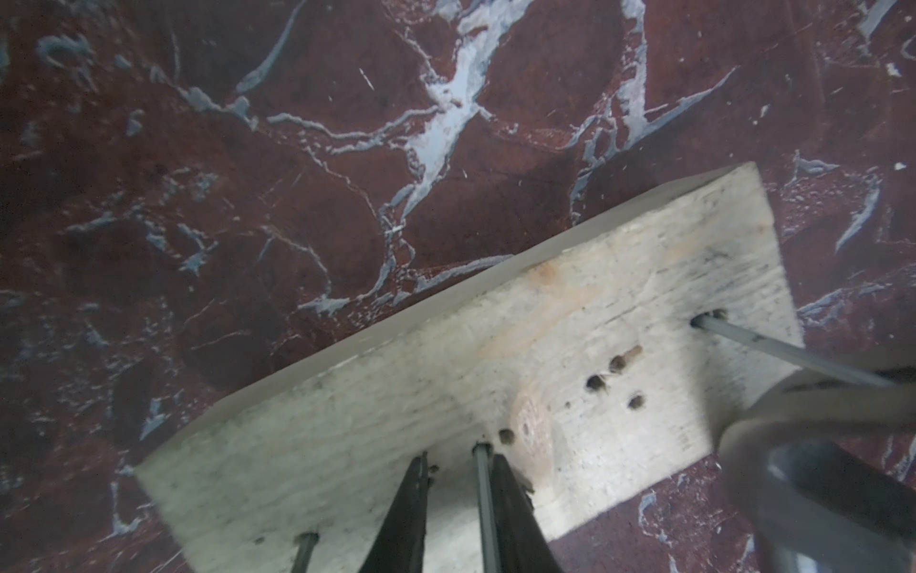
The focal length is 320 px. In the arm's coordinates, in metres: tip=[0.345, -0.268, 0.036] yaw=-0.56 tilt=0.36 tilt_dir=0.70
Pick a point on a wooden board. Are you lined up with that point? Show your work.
Wooden board: pixel (294, 458)
Spot straight below the gripper: (456, 461)
Error right in the picture ≈ -0.048 m
Error up in the picture ≈ 0.003 m
Picture right, in the arm's axes = (cos(yaw), sin(yaw)) = (cos(-0.56), sin(-0.56)) = (0.847, -0.531)
Picture up, in the arm's axes = (-sin(yaw), cos(yaw)) = (0.531, 0.847)
Move = error right × picture right + error up × picture up = -0.048 × (0.847, -0.531) + 0.003 × (0.531, 0.847) = (-0.039, 0.028) m
New position = tip + move = (0.345, -0.268) + (-0.039, 0.028) = (0.306, -0.240) m
Distance to move = √((-0.039)² + 0.028²) = 0.048 m
Lined up (within 0.02 m)? 0.048 ≥ 0.02, so no
